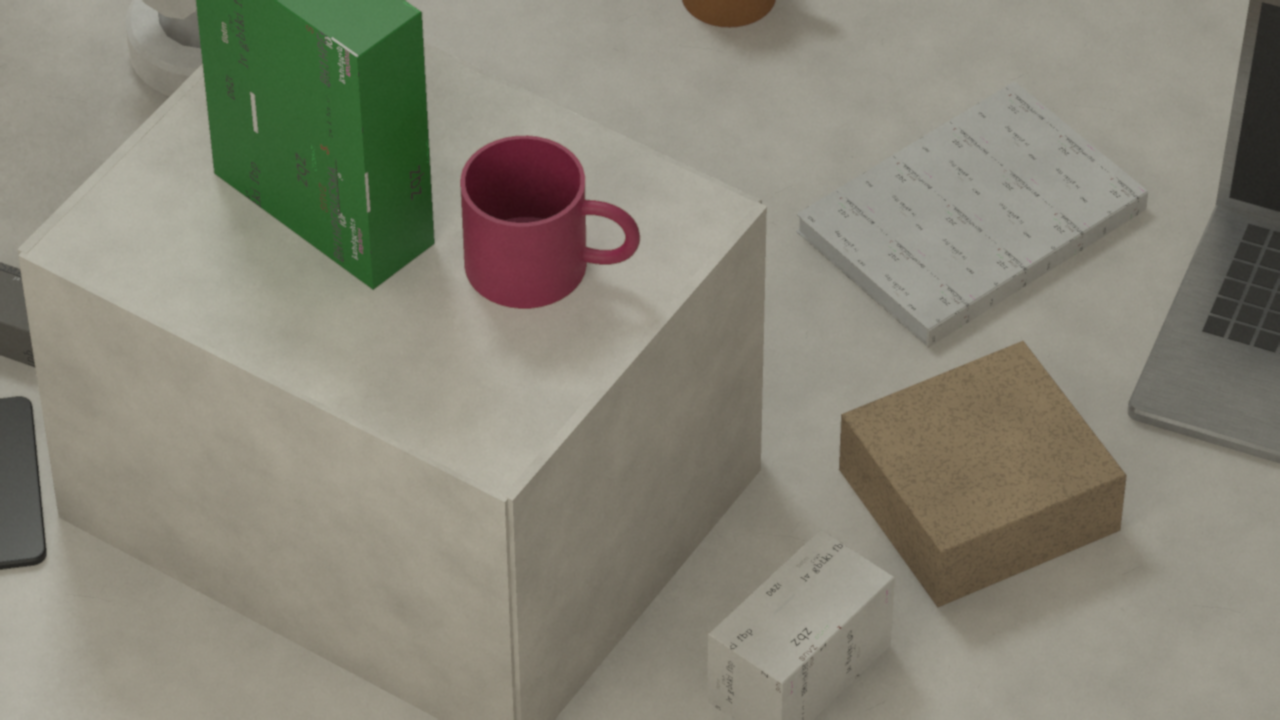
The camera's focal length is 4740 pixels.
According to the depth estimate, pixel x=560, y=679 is 3.12 m from the camera.
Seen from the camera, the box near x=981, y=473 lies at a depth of 3.20 m.
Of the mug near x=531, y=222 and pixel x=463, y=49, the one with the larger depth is pixel x=463, y=49.
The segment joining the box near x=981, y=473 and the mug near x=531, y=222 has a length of 0.41 m.
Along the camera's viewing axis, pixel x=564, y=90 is 3.53 m out.
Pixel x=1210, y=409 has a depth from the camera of 3.30 m.
